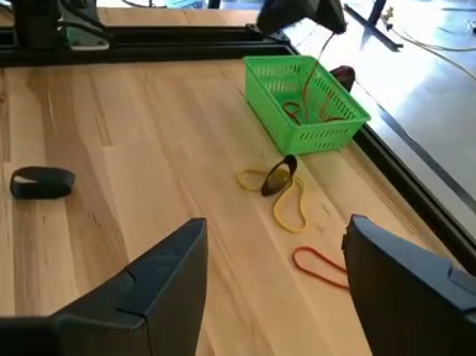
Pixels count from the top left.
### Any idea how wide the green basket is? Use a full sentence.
The green basket is approximately 165 mm in width.

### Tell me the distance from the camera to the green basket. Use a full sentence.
The green basket is at a depth of 560 mm.

